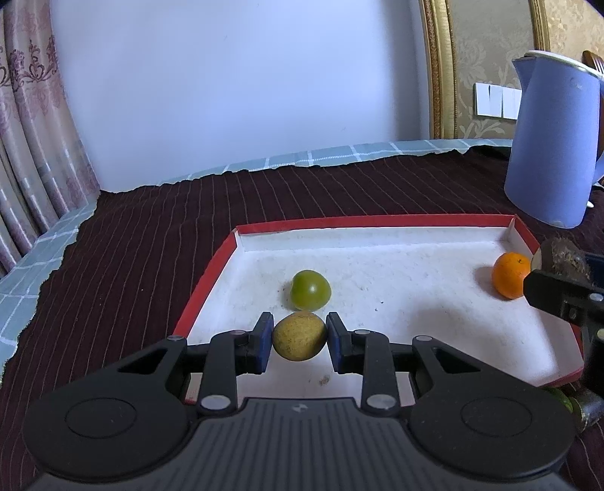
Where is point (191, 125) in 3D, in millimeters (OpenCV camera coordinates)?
(-342, -397, 783)

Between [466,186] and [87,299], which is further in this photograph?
[466,186]

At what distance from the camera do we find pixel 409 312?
0.22m

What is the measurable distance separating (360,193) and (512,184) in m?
0.24

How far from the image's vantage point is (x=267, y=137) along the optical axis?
800mm

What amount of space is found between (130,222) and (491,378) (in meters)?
0.54

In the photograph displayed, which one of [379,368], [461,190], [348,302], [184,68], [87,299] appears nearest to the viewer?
[379,368]

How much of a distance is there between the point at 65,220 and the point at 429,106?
1016 mm

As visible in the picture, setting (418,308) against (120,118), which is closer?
(418,308)

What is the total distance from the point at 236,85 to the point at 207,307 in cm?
71.1

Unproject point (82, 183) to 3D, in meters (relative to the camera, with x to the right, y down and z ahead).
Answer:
(-0.897, -0.280, 0.887)

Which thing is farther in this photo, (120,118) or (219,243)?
(120,118)

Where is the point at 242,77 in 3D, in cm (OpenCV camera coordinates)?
(-16.2, -49.5, 68.7)

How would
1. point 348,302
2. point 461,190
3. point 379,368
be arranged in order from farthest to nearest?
point 461,190 > point 348,302 > point 379,368

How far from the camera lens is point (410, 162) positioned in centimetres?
45.6

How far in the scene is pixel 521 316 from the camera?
0.609 feet

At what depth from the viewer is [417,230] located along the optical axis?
273 millimetres

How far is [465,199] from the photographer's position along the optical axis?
1.127 feet

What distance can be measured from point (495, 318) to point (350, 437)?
8.36 inches

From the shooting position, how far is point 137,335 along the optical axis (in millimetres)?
241

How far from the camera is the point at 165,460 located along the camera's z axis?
3.9cm

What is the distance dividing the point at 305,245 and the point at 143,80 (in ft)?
2.74

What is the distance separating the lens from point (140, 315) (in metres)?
0.26
